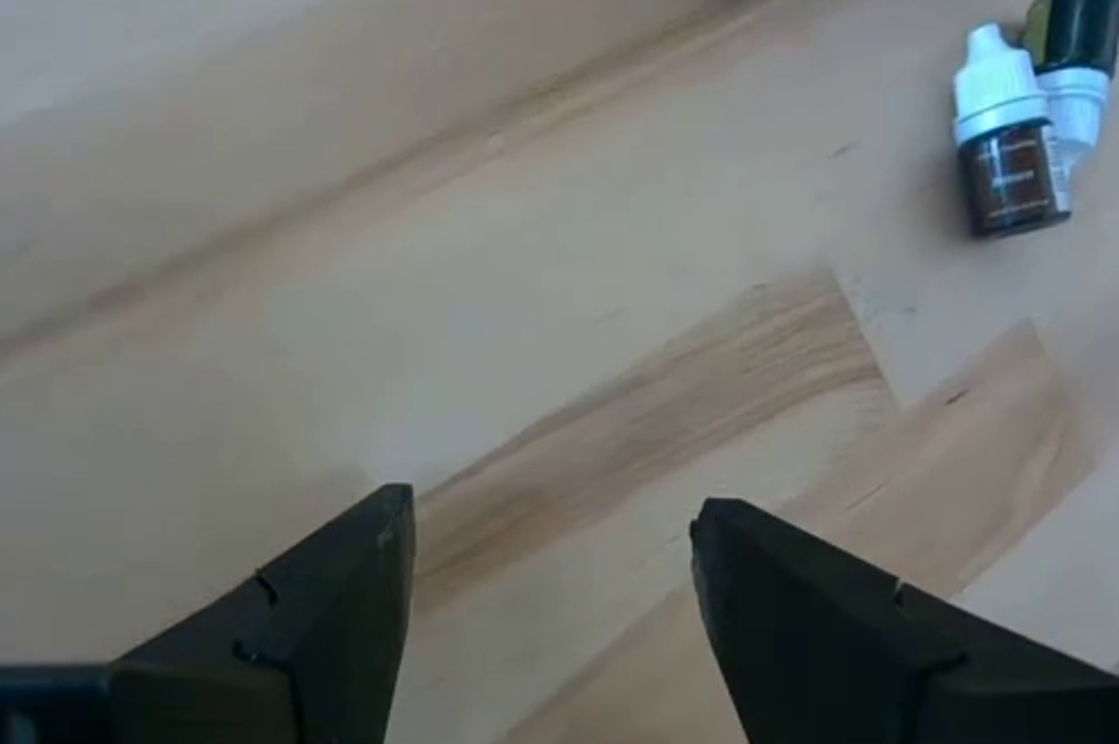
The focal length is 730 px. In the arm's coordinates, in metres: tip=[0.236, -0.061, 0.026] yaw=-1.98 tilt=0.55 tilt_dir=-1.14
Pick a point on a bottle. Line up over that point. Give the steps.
Bottle: pixel (1014, 179)
Where the gripper would land: (489, 504)
Offset right in the image ≈ 0.124 m
Offset up in the image ≈ 0.070 m
Image right, in the arm's axes = (cos(yaw), sin(yaw)) = (cos(-1.98), sin(-1.98)) = (-0.398, -0.917)
Image up, in the arm's axes = (-sin(yaw), cos(yaw)) = (0.917, -0.398)
Move = offset right × image right + offset up × image up = 0.124 × (-0.398, -0.917) + 0.070 × (0.917, -0.398) = (0.015, -0.142) m
New position = tip + move = (0.236, -0.061) + (0.015, -0.142) = (0.251, -0.203) m
Distance to move = √(0.015² + (-0.142)²) = 0.143 m
Lined up to begin with (within 0.02 m)? 0.143 ≥ 0.02, so no
